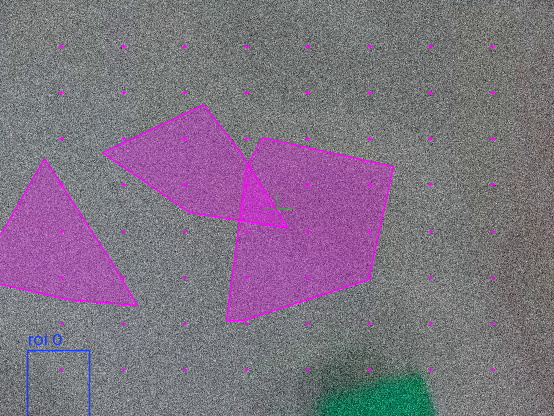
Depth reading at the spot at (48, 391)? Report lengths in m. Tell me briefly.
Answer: The camera depth at the spot at (48, 391) is 0.236 m.
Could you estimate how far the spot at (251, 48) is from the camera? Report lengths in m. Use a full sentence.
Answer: Judging by eye, the spot at (251, 48) is 0.263 m from the camera.
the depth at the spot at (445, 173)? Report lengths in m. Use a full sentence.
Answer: The z-distance from the camera to the spot at (445, 173) is 0.271 m.
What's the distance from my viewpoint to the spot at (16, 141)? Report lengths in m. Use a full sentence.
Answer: The estimated depth of the spot at (16, 141) from the camera is 0.244 m.
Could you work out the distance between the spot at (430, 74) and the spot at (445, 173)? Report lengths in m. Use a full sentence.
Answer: The distance from the spot at (430, 74) to the spot at (445, 173) is 0.021 m.
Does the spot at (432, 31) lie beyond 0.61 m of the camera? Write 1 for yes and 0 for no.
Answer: 0
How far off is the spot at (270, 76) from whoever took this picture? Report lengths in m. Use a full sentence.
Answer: The spot at (270, 76) appears at a camera distance of 0.263 m.
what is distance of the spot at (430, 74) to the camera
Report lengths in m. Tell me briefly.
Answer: The depth of the spot at (430, 74) is 0.275 m.
